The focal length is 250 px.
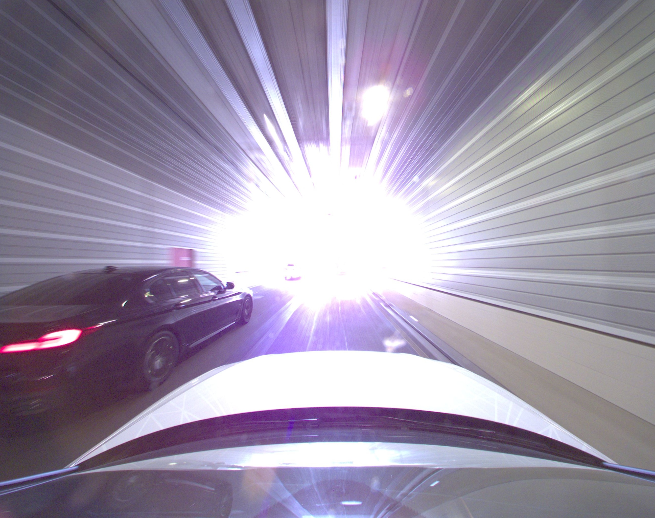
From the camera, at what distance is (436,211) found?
6552mm

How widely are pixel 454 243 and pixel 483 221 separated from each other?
1.12 m

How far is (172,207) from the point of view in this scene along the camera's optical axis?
8.75 metres

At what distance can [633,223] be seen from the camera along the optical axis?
89.1 inches

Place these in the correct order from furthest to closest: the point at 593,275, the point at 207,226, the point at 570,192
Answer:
the point at 207,226 > the point at 570,192 > the point at 593,275

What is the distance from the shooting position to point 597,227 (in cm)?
257

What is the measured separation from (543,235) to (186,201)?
35.3 feet

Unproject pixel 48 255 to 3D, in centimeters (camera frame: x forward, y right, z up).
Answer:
(500, -578, 4)

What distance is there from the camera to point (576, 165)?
2.76 meters

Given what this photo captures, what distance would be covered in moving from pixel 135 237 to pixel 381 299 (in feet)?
27.1

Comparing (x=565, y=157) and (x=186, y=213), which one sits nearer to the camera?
(x=565, y=157)

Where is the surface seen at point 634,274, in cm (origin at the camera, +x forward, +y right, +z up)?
(226, 279, -16)

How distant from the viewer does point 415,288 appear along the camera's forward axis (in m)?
8.39

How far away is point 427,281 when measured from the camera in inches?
287

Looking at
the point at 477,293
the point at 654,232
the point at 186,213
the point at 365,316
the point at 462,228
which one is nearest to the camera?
the point at 654,232

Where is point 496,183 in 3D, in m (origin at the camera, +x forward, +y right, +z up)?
(4.11, 2.76, 1.23)

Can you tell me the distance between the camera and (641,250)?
2.20 meters

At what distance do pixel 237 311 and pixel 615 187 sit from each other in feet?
20.1

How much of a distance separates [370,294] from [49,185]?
9803 millimetres

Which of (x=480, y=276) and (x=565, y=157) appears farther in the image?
(x=480, y=276)

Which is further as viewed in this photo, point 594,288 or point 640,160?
point 594,288

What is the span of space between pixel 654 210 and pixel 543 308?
1.58 meters

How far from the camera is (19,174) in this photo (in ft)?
15.0
